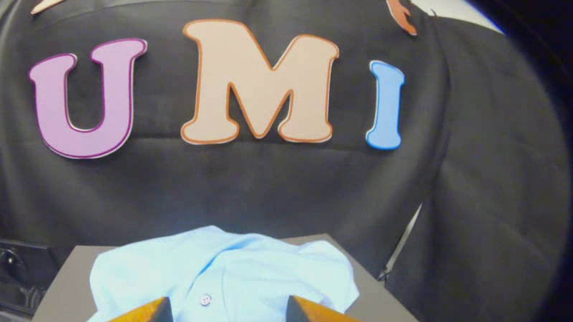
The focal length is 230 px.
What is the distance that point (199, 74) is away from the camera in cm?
40.1

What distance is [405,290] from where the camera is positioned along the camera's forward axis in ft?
2.440

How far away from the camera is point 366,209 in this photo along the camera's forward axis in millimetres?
643

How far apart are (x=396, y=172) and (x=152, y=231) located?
0.692m

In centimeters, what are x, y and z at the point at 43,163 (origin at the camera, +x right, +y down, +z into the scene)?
(-54.3, -3.5, 32.1)

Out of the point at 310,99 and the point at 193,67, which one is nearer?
the point at 193,67

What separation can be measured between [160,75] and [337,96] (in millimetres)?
378

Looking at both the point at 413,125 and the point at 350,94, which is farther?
the point at 413,125

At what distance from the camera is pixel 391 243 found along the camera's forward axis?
74.9 centimetres

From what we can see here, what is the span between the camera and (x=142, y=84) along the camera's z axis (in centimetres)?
37.1

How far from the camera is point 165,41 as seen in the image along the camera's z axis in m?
0.361

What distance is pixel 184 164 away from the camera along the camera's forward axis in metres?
0.443

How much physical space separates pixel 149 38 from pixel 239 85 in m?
0.220

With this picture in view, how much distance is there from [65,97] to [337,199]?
27.92 inches

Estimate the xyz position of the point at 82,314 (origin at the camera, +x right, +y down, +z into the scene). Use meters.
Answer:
(-0.179, 0.153, 0.103)

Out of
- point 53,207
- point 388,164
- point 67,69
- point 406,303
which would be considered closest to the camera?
point 67,69

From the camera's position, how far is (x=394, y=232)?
2.399ft

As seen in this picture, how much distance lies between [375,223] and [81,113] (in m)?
0.845

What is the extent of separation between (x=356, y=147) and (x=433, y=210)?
1.546 ft

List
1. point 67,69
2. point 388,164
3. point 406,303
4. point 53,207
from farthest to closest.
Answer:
point 406,303, point 388,164, point 53,207, point 67,69

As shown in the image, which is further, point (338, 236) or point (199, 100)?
point (338, 236)

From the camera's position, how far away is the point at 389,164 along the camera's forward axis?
0.636 meters

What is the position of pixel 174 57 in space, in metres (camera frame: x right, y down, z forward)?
(-0.195, -0.243, 0.378)
